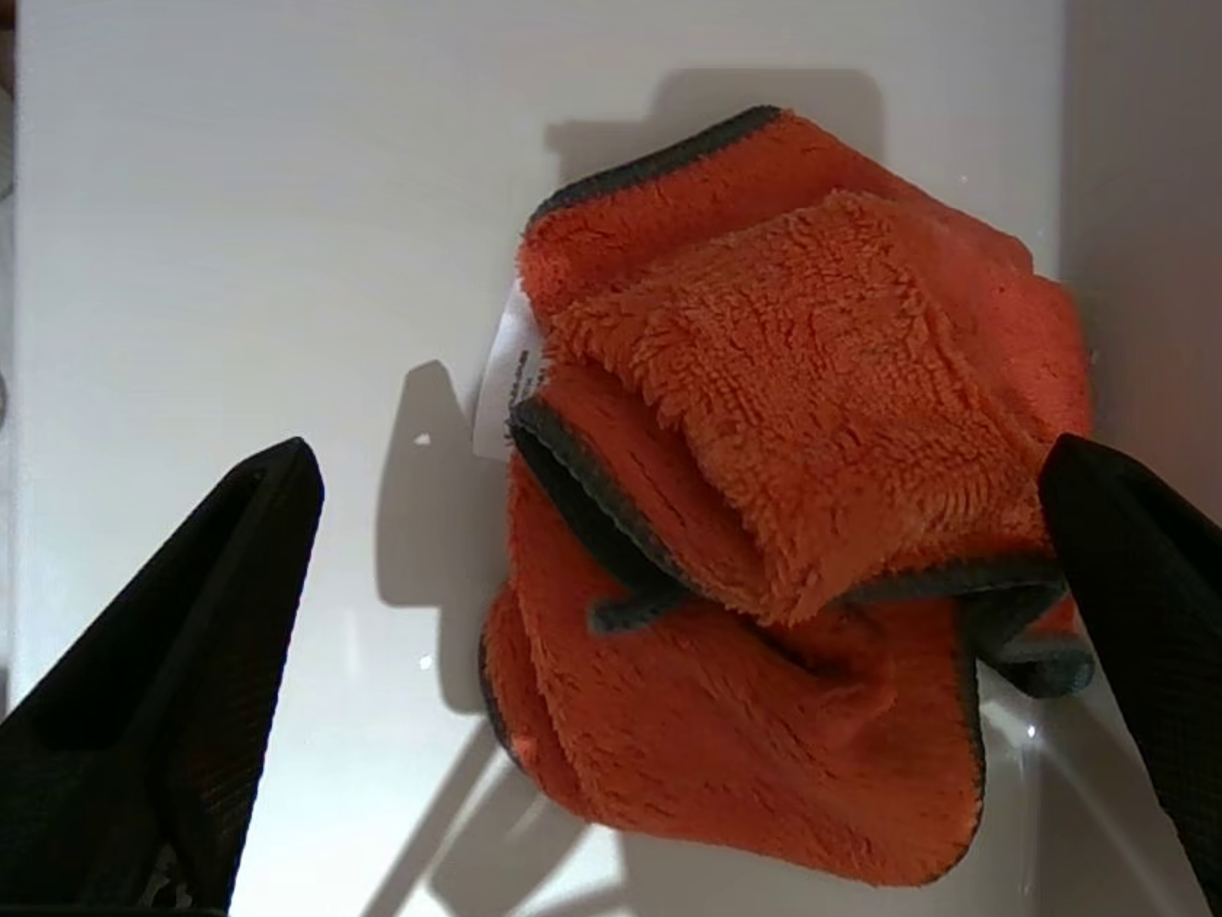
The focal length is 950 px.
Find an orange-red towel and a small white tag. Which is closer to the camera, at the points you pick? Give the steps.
Orange-red towel: at (799, 414), depth ≈ 12.6 cm
Small white tag: at (514, 366), depth ≈ 19.7 cm
Compare the depths: 12.6 < 19.7
Closer: orange-red towel
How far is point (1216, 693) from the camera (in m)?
0.09
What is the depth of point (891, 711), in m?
0.16
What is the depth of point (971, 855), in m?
0.20
